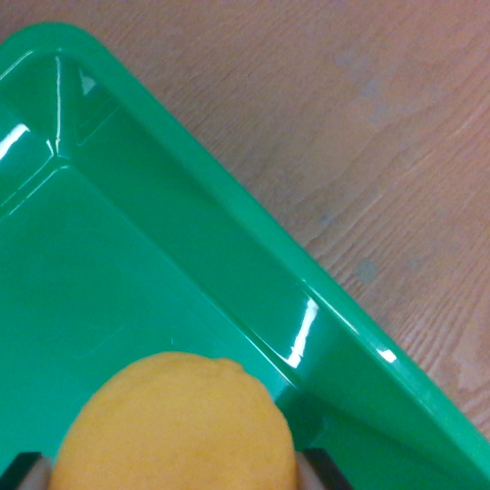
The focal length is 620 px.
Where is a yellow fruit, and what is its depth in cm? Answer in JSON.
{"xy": [182, 421], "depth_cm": 12.0}
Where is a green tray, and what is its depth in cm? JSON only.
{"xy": [47, 237], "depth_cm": 36.1}
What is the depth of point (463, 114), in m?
0.40
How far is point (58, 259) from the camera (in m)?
0.36
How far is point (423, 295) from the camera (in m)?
0.40
